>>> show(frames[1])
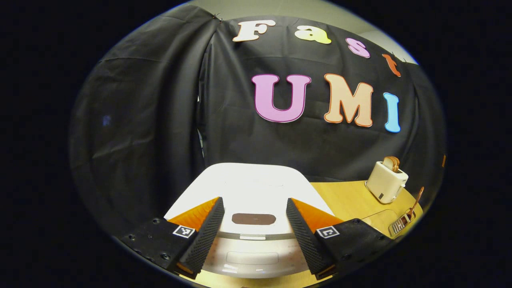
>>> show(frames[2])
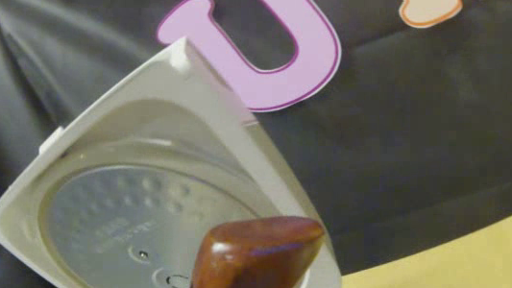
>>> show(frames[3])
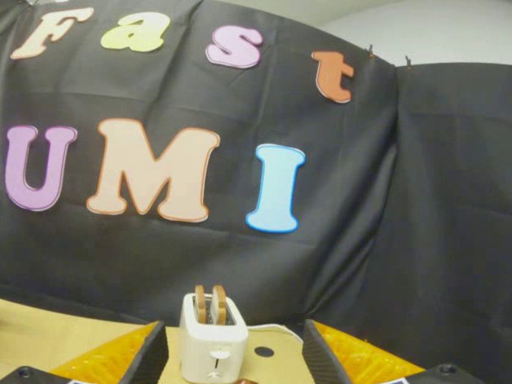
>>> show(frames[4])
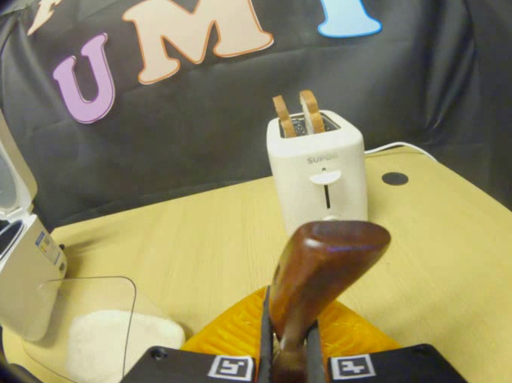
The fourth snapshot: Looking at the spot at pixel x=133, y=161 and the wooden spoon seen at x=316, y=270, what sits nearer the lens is the wooden spoon seen at x=316, y=270.
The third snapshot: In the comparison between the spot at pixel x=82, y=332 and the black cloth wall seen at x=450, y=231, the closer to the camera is the spot at pixel x=82, y=332.
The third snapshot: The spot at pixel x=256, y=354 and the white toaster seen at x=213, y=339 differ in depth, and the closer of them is the white toaster seen at x=213, y=339.
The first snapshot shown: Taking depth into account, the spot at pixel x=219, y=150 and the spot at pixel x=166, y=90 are 46.3 centimetres apart.
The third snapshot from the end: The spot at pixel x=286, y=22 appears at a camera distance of 44.9 centimetres.
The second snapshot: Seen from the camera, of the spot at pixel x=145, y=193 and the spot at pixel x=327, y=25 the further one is the spot at pixel x=327, y=25.
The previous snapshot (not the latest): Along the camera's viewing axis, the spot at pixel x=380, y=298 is 76.4 centimetres out.
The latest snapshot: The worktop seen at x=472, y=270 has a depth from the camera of 20.3 centimetres.
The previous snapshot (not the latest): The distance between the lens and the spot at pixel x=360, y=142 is 94.2 centimetres.
